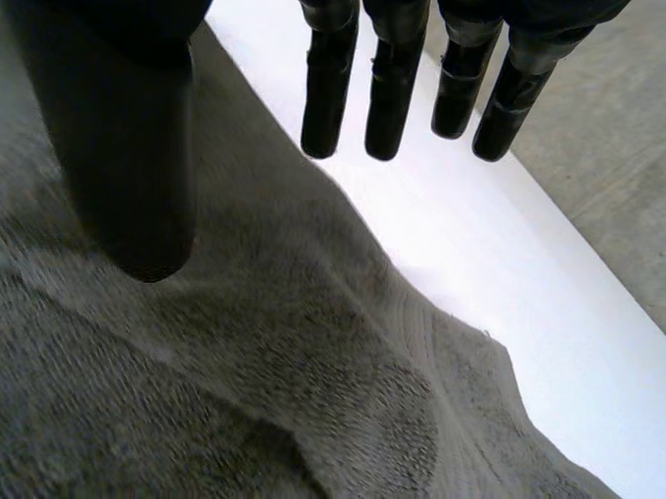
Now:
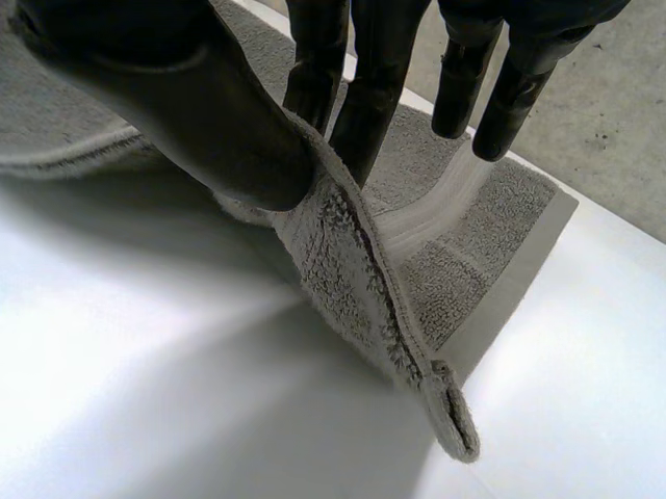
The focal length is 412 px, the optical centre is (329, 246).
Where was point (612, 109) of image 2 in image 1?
out of view
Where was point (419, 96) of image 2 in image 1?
[538, 184]
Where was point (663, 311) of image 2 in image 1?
out of view
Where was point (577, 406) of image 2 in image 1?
out of view
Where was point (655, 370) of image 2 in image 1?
out of view
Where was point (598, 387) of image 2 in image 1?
out of view
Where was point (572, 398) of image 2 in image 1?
out of view
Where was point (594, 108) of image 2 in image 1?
out of view
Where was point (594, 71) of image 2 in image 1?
out of view
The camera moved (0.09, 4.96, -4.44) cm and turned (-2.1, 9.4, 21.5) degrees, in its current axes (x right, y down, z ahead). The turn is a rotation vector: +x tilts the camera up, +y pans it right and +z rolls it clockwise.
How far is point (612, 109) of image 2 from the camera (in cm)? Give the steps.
In image 1: out of view, so can't triangulate
Depth by eye ≈ 53.8 cm
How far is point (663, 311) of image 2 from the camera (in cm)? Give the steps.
In image 1: out of view, so can't triangulate
Depth by eye ≈ 39.3 cm
